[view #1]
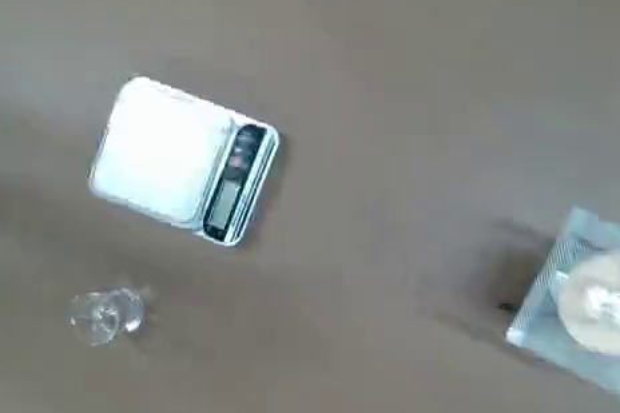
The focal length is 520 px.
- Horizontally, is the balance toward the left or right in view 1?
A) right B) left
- B
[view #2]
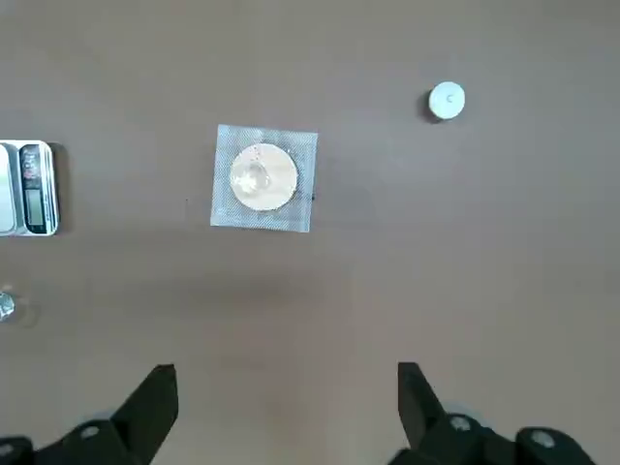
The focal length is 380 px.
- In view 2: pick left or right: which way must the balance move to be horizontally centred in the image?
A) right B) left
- A
